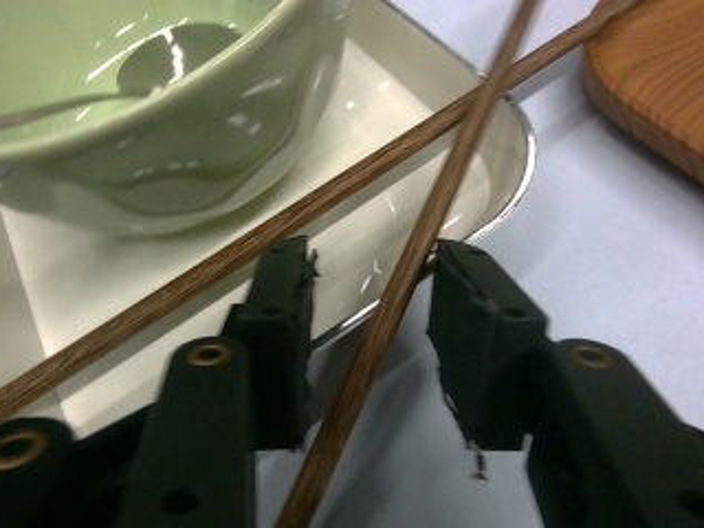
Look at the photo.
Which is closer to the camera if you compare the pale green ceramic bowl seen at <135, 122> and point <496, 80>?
the pale green ceramic bowl seen at <135, 122>
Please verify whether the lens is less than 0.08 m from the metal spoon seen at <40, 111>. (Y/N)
N
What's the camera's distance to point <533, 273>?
0.122 m
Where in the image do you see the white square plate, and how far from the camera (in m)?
<350, 119>, 0.151 m
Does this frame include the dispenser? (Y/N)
N
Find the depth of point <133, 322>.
0.109 m
